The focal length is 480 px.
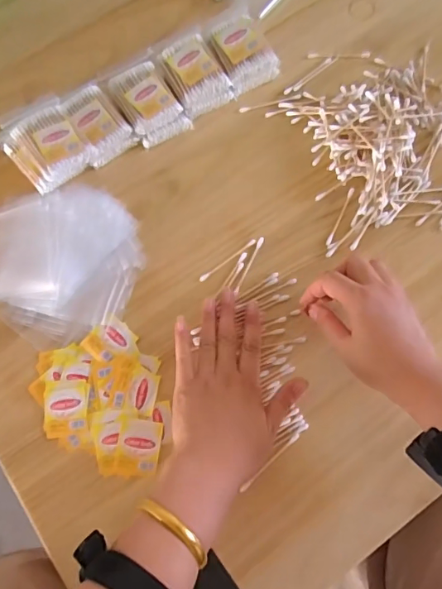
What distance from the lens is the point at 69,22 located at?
0.589 m

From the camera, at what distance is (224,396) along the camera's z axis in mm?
417

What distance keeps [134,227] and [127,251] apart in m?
0.028

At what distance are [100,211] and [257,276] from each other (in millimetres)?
174

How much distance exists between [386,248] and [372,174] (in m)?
0.080

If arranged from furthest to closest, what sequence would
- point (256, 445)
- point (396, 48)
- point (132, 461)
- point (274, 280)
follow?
point (396, 48) > point (274, 280) > point (132, 461) > point (256, 445)

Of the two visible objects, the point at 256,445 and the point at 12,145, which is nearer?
the point at 256,445

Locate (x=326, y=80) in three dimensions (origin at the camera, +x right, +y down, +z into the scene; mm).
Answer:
(119, -242, 542)

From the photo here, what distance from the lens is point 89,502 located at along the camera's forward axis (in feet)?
1.441

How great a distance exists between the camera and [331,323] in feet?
1.388

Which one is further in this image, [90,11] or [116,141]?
[90,11]

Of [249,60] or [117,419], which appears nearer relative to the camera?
[117,419]

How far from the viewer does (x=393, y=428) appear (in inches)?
17.44

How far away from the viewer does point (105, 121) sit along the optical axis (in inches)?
19.84

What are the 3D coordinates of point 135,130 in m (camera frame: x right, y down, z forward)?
(-0.091, -0.174, 0.509)

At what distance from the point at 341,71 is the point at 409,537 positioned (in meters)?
0.494

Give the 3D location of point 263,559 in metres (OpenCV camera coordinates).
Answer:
(0.037, 0.232, 0.421)

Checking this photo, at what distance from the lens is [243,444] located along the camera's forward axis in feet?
1.267

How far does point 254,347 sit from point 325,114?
264 mm

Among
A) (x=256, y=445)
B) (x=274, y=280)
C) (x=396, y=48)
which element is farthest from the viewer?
(x=396, y=48)

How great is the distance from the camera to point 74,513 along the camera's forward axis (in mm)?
438

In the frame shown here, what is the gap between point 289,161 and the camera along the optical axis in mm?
518

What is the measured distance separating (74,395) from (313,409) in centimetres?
22.6
